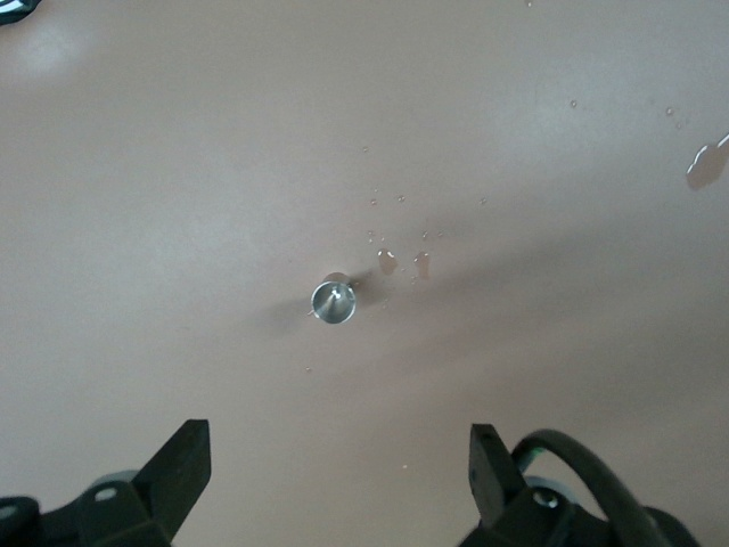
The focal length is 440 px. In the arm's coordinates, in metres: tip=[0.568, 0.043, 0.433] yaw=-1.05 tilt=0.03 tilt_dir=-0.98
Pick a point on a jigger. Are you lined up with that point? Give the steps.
Jigger: at (333, 301)
Going straight down, the gripper lands at: (349, 308)
Error right in the image: about -0.017 m
Error up in the image: about 0.008 m
Image right, in the arm's axes = (cos(yaw), sin(yaw)) = (cos(-1.05), sin(-1.05)) = (0.498, -0.867)
Image up, in the arm's axes = (-sin(yaw), cos(yaw)) = (0.867, 0.498)
Move = error right * image right + error up * image up = -0.017 * (0.498, -0.867) + 0.008 * (0.867, 0.498) = (-0.002, 0.019) m
New position = tip + move = (0.568, 0.043) + (-0.002, 0.019) = (0.566, 0.062) m
Length of the move = sqrt((-0.002)^2 + 0.019^2) = 0.019 m
Lined up (within 0.02 m)? 0.019 < 0.02, so yes
